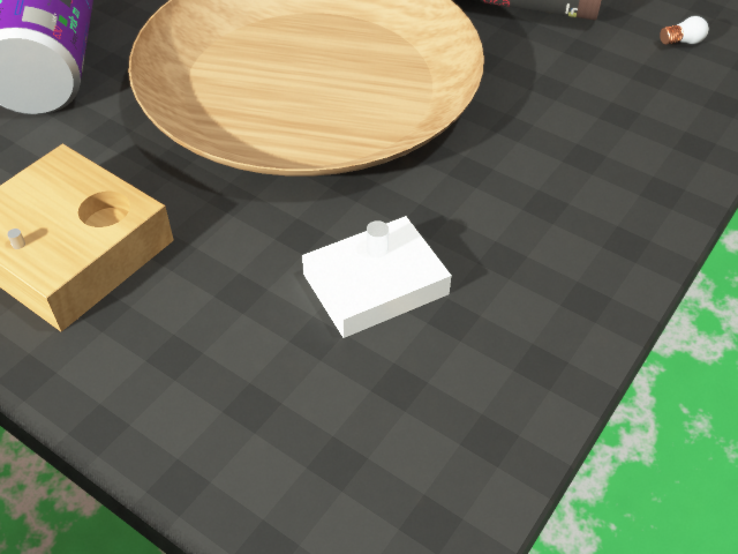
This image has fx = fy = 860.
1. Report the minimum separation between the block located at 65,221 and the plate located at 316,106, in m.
0.04
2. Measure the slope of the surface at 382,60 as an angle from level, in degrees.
0
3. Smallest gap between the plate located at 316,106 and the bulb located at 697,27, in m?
0.14
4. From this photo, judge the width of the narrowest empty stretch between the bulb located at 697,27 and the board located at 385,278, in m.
0.27
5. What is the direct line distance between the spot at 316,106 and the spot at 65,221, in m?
0.19
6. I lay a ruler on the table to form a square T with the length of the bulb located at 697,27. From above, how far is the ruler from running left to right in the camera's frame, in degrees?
71
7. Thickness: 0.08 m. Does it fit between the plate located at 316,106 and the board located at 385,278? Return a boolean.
false
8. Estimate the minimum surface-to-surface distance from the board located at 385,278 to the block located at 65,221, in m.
0.08
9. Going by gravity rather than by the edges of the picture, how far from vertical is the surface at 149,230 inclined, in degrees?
0
